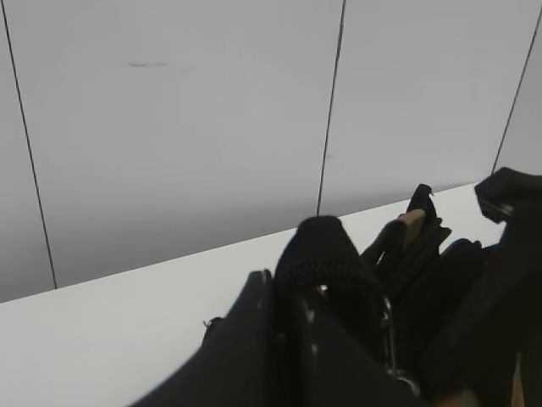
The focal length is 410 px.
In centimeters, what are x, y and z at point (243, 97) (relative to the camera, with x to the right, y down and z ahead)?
(-3.8, -11.8, 52.4)

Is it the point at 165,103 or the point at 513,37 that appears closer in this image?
the point at 165,103

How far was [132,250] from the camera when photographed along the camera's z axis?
546 mm

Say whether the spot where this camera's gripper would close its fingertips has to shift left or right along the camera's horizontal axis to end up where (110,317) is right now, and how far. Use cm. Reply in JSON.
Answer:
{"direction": "left", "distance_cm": 16.4}

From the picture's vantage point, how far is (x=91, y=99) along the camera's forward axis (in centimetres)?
44.7

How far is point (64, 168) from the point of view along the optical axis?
46.5 cm

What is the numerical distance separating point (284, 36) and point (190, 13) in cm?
11.9

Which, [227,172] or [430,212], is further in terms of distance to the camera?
[227,172]

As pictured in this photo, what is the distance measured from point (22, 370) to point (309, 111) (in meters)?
0.43

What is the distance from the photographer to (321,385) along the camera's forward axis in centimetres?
6.7

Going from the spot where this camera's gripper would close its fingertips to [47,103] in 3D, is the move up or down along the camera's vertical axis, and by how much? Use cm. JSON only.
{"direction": "up", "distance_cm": 12.3}

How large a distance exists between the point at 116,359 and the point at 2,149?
0.795 ft

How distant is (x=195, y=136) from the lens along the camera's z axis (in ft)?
1.70

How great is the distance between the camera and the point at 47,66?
41.7cm

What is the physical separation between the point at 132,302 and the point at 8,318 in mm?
114

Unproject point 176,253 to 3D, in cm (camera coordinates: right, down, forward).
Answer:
(-13.5, 8.7, 58.0)

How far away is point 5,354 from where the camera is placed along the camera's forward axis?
366 millimetres

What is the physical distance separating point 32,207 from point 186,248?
0.648 feet

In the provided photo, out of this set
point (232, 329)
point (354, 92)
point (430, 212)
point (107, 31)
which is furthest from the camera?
point (354, 92)

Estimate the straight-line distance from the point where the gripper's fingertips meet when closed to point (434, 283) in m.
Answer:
0.17

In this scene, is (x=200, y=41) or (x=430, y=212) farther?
(x=200, y=41)

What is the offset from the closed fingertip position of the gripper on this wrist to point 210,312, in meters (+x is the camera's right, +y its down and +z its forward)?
(-0.067, 0.093, 0.313)

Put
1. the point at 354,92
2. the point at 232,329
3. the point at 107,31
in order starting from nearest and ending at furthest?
the point at 232,329
the point at 107,31
the point at 354,92

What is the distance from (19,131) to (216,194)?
23.8 cm

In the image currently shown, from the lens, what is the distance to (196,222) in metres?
0.57

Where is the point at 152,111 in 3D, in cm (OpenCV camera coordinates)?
(-14.0, -9.2, 48.1)

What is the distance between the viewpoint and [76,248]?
0.51m
